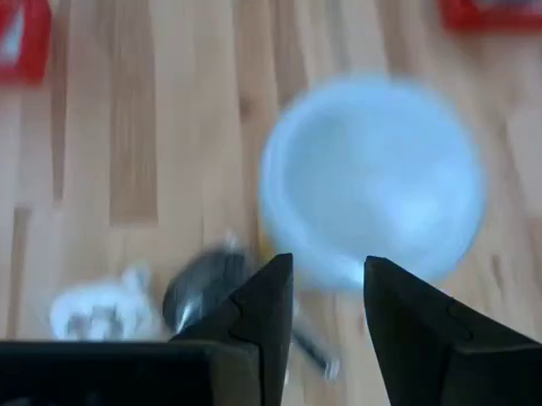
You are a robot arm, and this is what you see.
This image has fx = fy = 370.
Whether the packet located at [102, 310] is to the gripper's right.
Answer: No
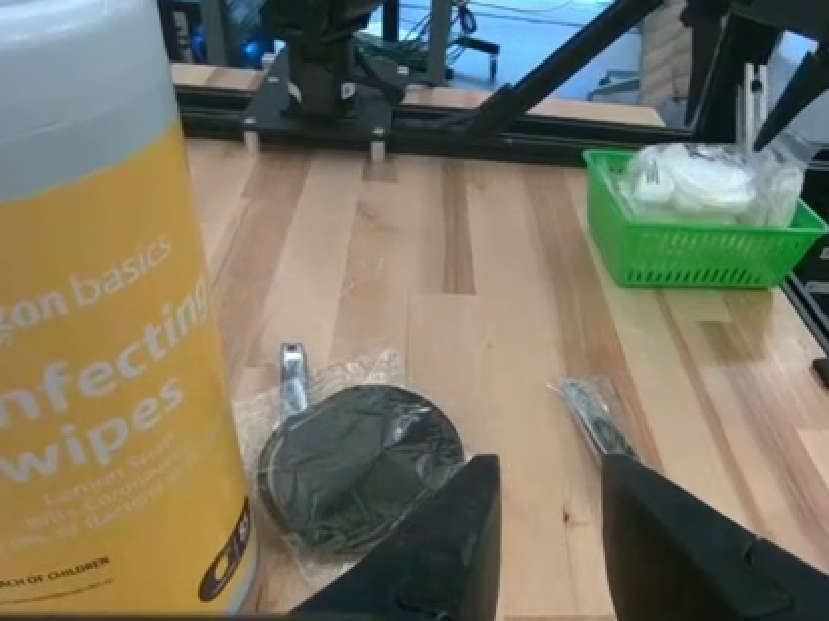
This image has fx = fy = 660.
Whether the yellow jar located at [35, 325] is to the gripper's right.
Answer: No
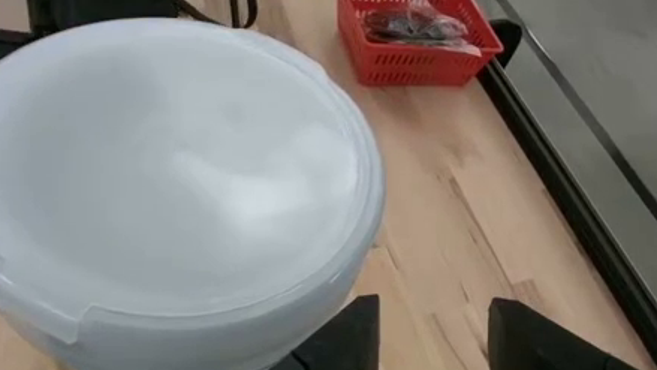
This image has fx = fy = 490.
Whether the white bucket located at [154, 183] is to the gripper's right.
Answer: No
